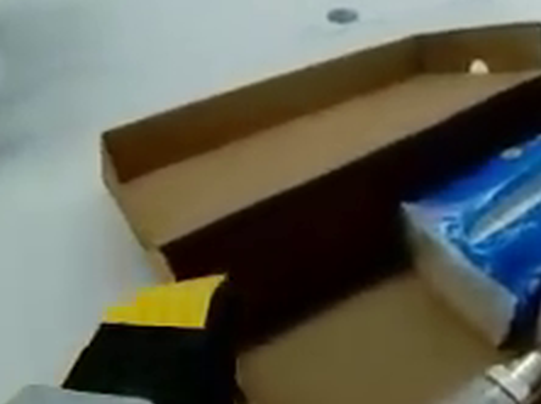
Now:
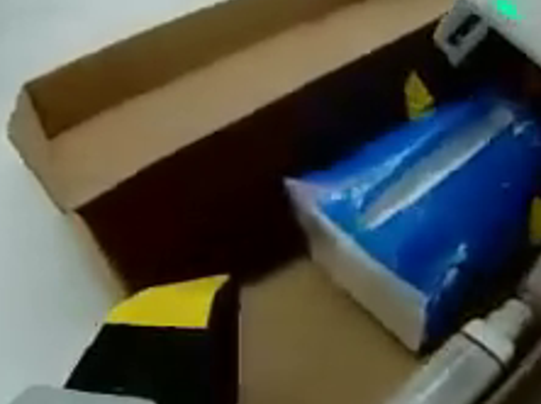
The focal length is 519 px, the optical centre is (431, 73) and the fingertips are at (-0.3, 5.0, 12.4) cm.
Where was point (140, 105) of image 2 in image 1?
[211, 159]
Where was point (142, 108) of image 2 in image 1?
[214, 162]
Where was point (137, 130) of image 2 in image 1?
[208, 180]
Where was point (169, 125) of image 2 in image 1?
[241, 178]
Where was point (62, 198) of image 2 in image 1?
[146, 236]
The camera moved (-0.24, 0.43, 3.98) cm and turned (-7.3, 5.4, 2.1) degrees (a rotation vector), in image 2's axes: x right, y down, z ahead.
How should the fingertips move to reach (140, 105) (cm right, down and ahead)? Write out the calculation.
In image 1: (211, 159)
Lens distortion: too large to triangulate
Depth by eye: about 29.8 cm
Right of the camera: about -18.9 cm
Down from the camera: about 2.1 cm
Offset = (right, down, depth) - fingertips = (-18.9, 2.1, 29.8) - (-0.3, 5.0, 12.4) = (-18.6, -2.9, 17.4) cm
If I closed now, would that point be between the fingertips? no
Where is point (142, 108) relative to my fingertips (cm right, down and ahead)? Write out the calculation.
In image 1: (214, 162)
Lens distortion: too large to triangulate
Depth by eye: about 29.5 cm
Right of the camera: about -18.5 cm
Down from the camera: about 2.2 cm
Offset = (right, down, depth) - fingertips = (-18.5, 2.2, 29.5) - (-0.3, 5.0, 12.4) = (-18.2, -2.8, 17.1) cm
If I closed now, would that point be between the fingertips? no
